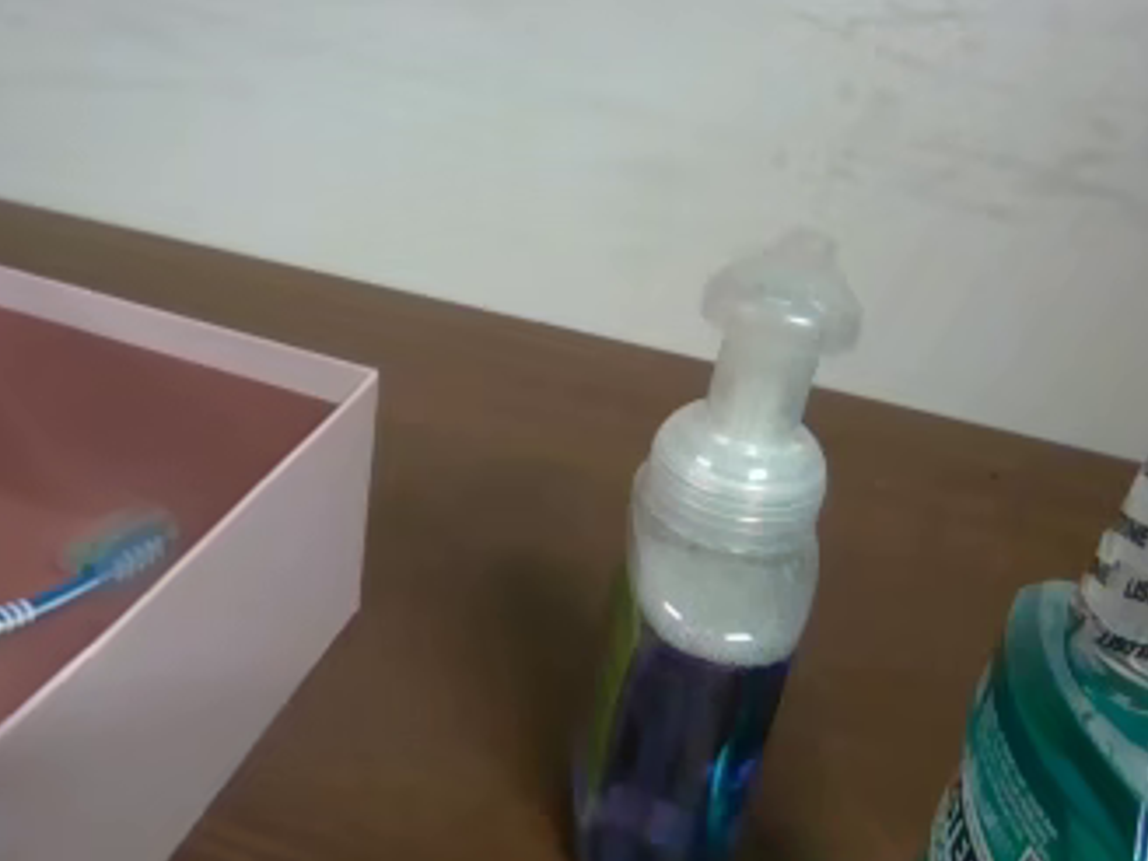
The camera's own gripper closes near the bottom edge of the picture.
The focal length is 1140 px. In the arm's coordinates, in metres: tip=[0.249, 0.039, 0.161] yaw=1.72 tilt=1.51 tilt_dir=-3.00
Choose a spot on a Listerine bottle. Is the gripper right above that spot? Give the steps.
Listerine bottle: pixel (1100, 827)
Spot straight below the gripper: below the image
Error right in the image ≈ 0.098 m
Error up in the image ≈ 0.061 m
Image right, in the arm's axes = (cos(yaw), sin(yaw)) = (cos(1.72), sin(1.72)) = (-0.149, 0.989)
Image up, in the arm's axes = (-sin(yaw), cos(yaw)) = (-0.989, -0.149)
Move = error right * image right + error up * image up = 0.098 * (-0.149, 0.989) + 0.061 * (-0.989, -0.149) = (-0.075, 0.088) m
New position = tip + move = (0.249, 0.039) + (-0.075, 0.088) = (0.174, 0.127) m
Length of the move = sqrt((-0.075)^2 + 0.088^2) = 0.116 m
Lined up (within 0.02 m)? 0.116 >= 0.02, so no
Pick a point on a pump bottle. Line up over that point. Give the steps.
Pump bottle: pixel (715, 687)
Spot straight below the gripper: below the image
Error right in the image ≈ 0.055 m
Error up in the image ≈ 0.131 m
Image right, in the arm's axes = (cos(yaw), sin(yaw)) = (cos(1.72), sin(1.72)) = (-0.149, 0.989)
Image up, in the arm's axes = (-sin(yaw), cos(yaw)) = (-0.989, -0.149)
Move = error right * image right + error up * image up = 0.055 * (-0.149, 0.989) + 0.131 * (-0.989, -0.149) = (-0.138, 0.035) m
New position = tip + move = (0.249, 0.039) + (-0.138, 0.035) = (0.111, 0.074) m
Length of the move = sqrt((-0.138)^2 + 0.035^2) = 0.142 m
Lined up to begin with (within 0.02 m)? 0.142 >= 0.02, so no
